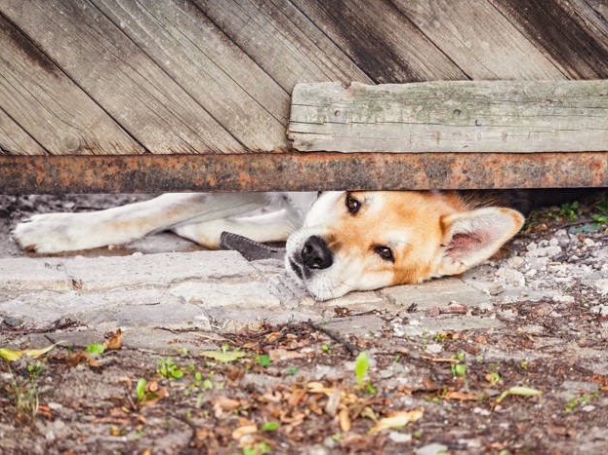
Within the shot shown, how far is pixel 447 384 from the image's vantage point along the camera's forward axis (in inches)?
120

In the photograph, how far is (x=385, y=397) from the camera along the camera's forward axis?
9.52 ft

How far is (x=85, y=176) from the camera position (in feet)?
13.4

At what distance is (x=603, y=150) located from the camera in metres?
4.34

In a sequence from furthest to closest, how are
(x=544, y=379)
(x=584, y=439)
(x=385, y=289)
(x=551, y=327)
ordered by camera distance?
1. (x=385, y=289)
2. (x=551, y=327)
3. (x=544, y=379)
4. (x=584, y=439)

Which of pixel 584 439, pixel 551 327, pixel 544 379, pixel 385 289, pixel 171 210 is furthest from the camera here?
pixel 171 210

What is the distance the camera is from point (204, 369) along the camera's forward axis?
310 cm

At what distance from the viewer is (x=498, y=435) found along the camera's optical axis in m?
2.67

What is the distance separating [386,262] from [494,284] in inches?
24.1

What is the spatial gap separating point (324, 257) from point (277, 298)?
13.8 inches

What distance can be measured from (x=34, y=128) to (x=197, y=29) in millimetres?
971

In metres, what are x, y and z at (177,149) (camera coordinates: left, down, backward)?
(0.66, -0.41, -4.14)

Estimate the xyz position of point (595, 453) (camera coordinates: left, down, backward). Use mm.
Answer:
(-931, 722, -2543)

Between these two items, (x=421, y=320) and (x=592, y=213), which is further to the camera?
(x=592, y=213)

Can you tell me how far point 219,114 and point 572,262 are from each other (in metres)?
2.25

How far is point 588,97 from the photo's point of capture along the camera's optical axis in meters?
4.24

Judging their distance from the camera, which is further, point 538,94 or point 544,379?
point 538,94

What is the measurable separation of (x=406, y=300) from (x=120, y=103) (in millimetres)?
1798

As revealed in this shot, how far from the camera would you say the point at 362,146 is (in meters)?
4.20

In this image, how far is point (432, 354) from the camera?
3352 mm

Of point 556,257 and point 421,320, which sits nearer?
point 421,320

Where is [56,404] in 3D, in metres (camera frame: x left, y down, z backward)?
(0.87, 0.62, -2.78)

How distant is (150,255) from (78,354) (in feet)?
5.15
